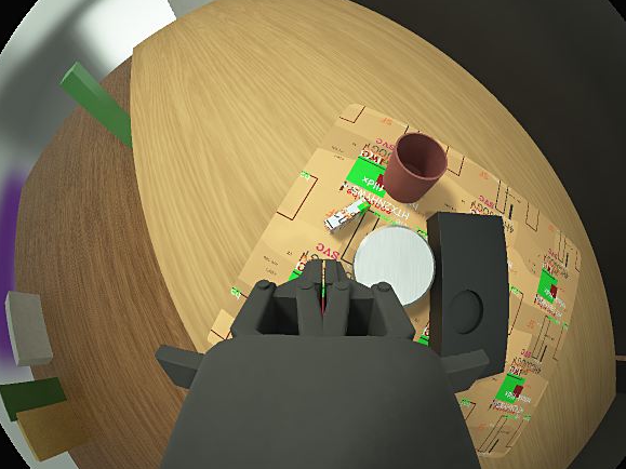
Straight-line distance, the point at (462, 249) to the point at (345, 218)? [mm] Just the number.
131
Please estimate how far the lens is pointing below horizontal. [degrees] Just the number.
76
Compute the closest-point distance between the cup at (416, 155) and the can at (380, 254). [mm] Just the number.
38
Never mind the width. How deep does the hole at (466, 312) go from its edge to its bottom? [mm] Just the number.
8
